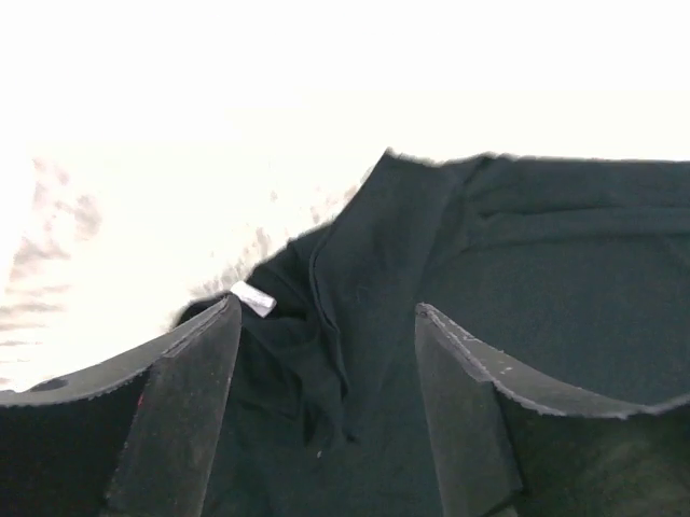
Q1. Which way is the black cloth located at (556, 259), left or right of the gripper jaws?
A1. right

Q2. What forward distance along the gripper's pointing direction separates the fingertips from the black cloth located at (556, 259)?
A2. 0.18 m

